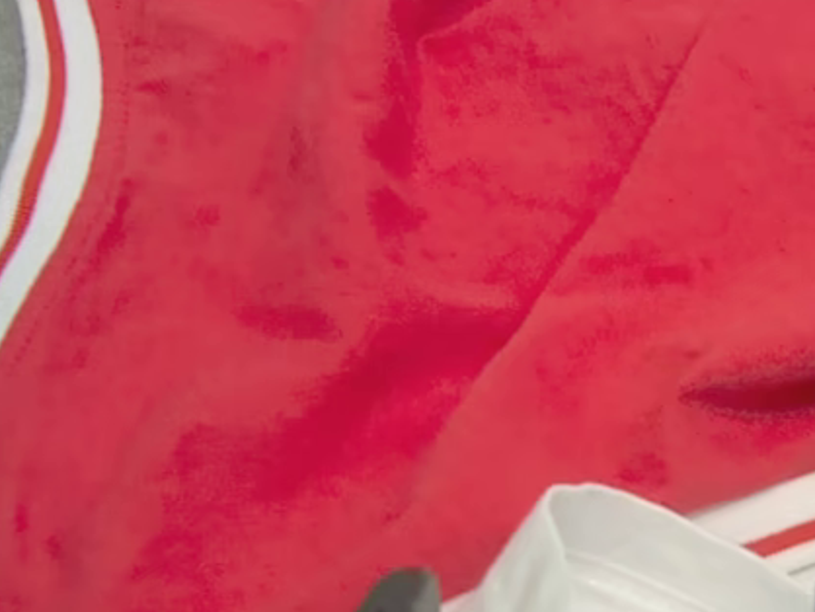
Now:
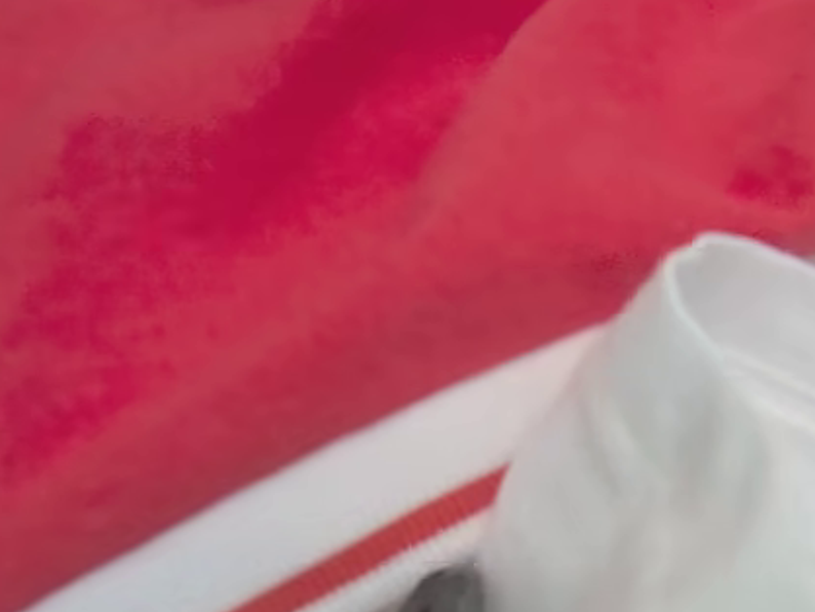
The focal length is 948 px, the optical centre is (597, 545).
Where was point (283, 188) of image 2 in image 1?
[318, 465]
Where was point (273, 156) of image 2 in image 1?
[313, 445]
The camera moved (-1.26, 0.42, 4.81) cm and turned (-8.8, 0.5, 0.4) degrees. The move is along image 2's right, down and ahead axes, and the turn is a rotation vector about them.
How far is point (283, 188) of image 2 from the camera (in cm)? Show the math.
Match in image 1: (318, 465)
Lens distortion: small
Corrected for the turn = (318, 465) rotated by (8.8, -0.5, -0.4) degrees = (301, 317)
Parallax in y = 317 - 188 = 129 px
Pixels from centre = 317 - 545 = -228 px
Depth = (focal length * move down - pixels from centre * move ahead) / parallax = (948 * 0.42 - (-228) * 4.81) / 129 = (398.16 - (-1096.68)) / 129 = 1494.84 / 129 = 11.6 cm
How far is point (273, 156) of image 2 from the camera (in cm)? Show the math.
Match in image 1: (313, 445)
Lens distortion: small
Corrected for the turn = (313, 445) rotated by (8.8, -0.5, -0.4) degrees = (294, 296)
Parallax in y = 296 - 156 = 140 px
Pixels from centre = 296 - 545 = -249 px
Depth = (focal length * move down - pixels from centre * move ahead) / parallax = (948 * 0.42 - (-249) * 4.81) / 140 = (398.16 - (-1197.69)) / 140 = 1595.85 / 140 = 11.4 cm
